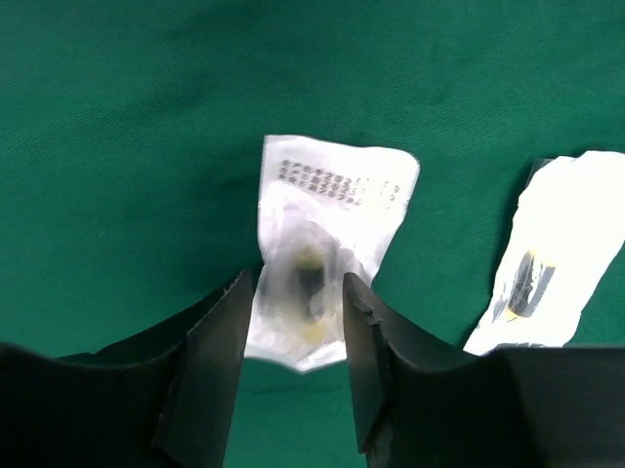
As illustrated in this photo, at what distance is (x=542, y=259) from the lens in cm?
15.7

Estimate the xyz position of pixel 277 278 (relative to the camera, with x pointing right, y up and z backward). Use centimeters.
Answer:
(-1.4, -1.5, -15.4)

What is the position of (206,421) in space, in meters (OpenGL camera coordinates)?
(-0.024, -0.042, -0.087)

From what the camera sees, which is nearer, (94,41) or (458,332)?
(94,41)

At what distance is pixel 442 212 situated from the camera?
0.15 meters

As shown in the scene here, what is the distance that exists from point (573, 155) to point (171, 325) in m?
0.15

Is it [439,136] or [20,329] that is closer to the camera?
[439,136]

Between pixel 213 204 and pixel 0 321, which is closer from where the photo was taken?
pixel 213 204

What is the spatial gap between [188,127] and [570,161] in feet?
0.44

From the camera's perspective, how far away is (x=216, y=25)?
112 millimetres

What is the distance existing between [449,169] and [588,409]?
118mm

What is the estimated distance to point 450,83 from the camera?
0.403 ft

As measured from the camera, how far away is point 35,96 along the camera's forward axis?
0.12 metres

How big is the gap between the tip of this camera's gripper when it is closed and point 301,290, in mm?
8

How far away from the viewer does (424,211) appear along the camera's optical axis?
0.15 metres

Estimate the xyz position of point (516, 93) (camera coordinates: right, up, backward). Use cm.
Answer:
(6.7, 4.9, -12.5)

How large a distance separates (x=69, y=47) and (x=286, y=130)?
69mm

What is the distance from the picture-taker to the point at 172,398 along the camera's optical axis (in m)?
0.07

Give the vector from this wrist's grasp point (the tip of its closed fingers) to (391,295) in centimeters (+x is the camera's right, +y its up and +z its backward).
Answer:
(4.0, -0.8, -1.7)

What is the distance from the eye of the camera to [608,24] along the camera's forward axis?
0.12 metres

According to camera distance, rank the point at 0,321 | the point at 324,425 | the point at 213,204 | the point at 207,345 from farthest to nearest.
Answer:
the point at 324,425 > the point at 0,321 > the point at 213,204 > the point at 207,345

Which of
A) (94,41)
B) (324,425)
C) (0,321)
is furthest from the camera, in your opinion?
(324,425)

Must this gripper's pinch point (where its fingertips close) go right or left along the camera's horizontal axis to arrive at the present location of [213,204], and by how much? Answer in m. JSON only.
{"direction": "left", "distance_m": 0.030}

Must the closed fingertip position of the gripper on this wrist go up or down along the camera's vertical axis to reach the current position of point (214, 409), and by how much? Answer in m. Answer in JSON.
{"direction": "down", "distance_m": 0.026}

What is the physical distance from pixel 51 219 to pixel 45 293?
3.7 centimetres

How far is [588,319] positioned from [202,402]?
18.1cm

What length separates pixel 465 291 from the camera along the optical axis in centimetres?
16.7
